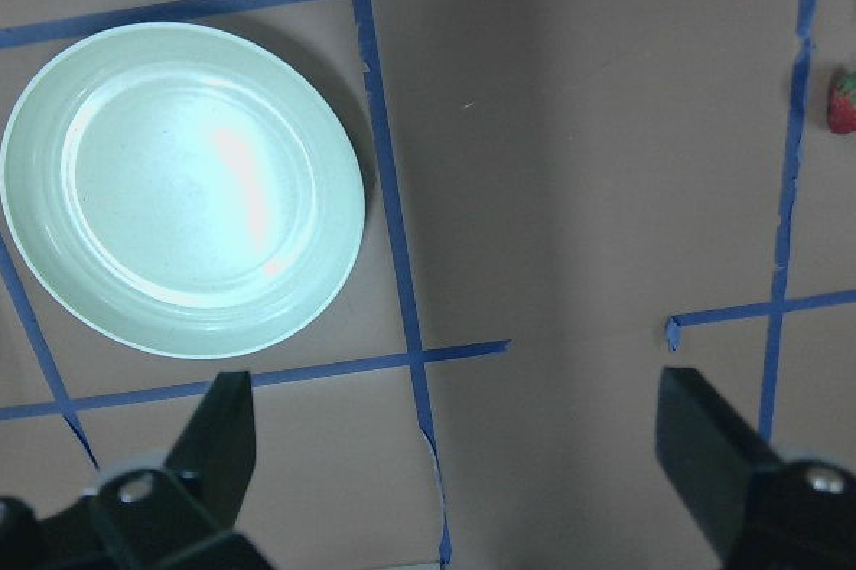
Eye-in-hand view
Is the plate at pixel (181, 181) at a distance of less than 60 centimetres from the tips of the gripper fingers? True or false? -> True.
